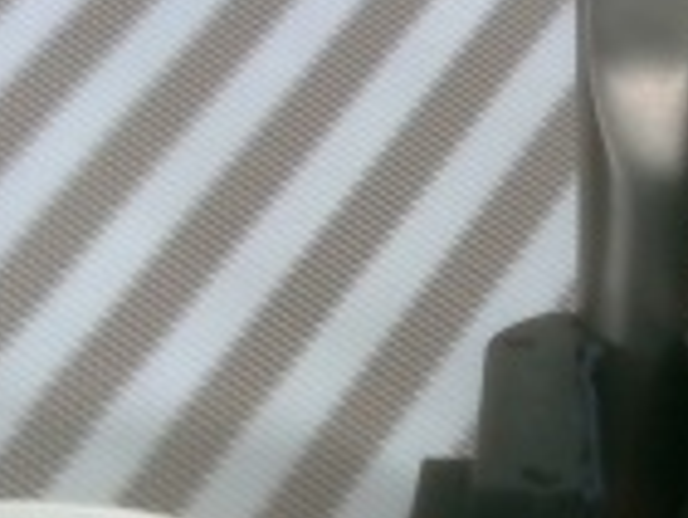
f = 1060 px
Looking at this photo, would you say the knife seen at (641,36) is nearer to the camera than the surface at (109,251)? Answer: yes
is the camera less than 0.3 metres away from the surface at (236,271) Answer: yes
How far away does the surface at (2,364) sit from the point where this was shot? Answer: 20.9 centimetres
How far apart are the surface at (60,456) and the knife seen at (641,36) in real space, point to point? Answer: 15.4 centimetres
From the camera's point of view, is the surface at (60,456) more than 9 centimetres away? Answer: yes
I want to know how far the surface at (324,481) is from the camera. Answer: 19.6 centimetres
